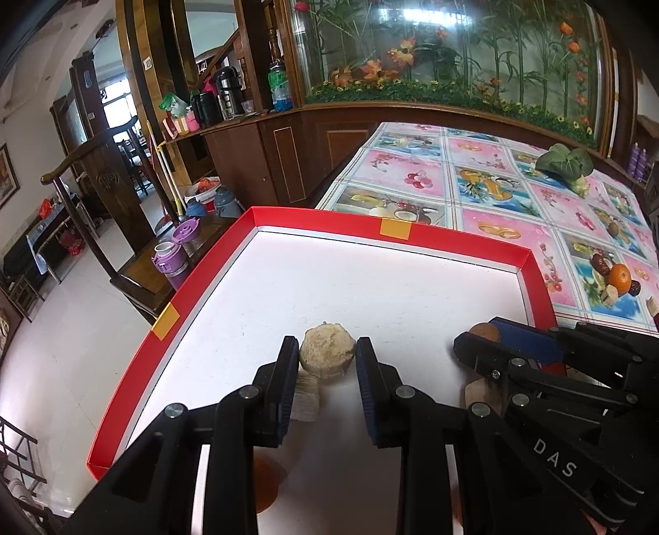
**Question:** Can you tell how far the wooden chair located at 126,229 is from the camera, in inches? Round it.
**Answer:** 27 in

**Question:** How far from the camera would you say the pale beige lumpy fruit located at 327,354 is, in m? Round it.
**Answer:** 0.11 m

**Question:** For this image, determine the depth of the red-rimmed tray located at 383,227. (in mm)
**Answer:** 197 mm

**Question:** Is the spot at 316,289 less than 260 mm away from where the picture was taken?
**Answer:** yes

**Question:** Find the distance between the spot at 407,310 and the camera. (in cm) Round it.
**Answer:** 16 cm

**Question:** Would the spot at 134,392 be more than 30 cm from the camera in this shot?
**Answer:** no

